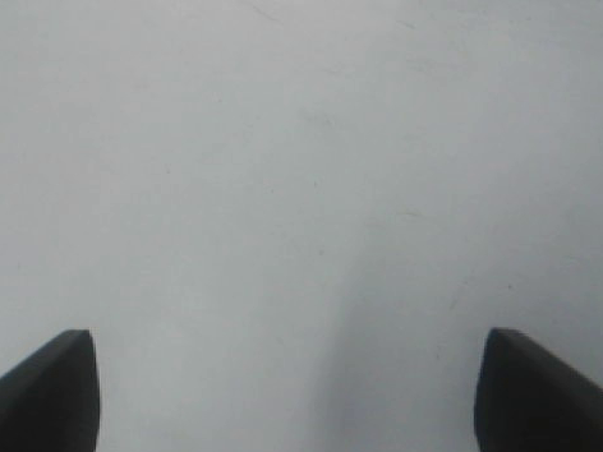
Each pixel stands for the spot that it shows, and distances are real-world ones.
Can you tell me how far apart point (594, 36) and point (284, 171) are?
0.154 meters

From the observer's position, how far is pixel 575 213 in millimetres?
280

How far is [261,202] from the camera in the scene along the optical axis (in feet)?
0.948

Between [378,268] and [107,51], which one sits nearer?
[378,268]

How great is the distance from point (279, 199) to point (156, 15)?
112 millimetres

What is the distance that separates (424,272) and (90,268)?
0.150 metres

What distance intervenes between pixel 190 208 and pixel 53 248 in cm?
6.6

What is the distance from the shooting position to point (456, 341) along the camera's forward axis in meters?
0.273

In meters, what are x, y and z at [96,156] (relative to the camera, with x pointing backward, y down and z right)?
(-0.298, -0.033, -0.097)

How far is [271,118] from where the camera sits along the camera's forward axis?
0.296 metres

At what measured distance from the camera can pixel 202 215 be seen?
0.290 m

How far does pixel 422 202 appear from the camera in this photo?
0.933ft

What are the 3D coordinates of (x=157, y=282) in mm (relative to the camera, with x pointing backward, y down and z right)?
(-285, 25, -64)

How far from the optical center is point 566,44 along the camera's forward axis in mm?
294

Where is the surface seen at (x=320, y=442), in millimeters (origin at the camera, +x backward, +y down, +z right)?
(-268, 90, 8)

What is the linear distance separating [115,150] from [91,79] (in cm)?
3.9

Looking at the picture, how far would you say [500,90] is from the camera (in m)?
0.292

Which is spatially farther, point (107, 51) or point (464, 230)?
point (107, 51)

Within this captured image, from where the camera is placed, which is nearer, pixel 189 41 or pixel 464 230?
pixel 464 230

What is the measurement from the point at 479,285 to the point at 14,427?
22.1cm

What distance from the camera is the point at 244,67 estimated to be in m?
0.302
